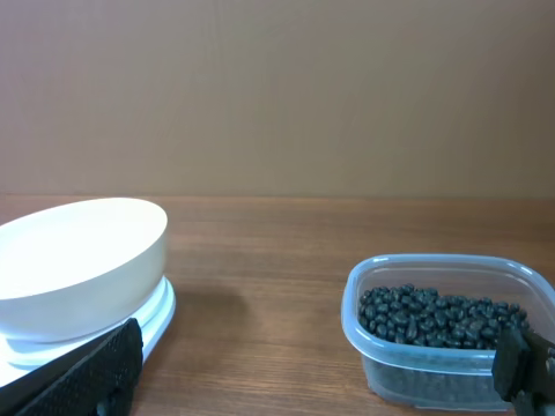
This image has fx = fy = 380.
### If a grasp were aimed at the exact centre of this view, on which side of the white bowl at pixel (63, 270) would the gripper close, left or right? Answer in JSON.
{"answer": "right"}

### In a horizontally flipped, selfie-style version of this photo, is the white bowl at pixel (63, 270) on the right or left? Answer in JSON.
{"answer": "right"}

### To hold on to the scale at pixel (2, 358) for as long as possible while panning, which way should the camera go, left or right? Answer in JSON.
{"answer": "left"}

